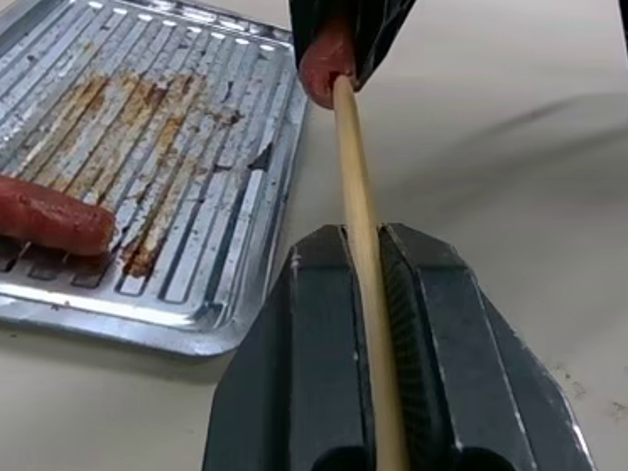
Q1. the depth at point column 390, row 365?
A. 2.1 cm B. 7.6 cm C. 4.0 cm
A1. B

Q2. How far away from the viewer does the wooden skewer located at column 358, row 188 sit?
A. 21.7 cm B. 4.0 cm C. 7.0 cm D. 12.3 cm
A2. D

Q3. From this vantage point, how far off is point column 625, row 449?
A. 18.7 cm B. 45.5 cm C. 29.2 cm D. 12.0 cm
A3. A

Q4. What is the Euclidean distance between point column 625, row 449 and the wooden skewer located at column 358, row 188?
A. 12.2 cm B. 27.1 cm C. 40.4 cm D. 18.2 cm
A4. A

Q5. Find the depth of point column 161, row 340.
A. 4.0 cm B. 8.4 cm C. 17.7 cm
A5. C

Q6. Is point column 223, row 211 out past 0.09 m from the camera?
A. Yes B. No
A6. A

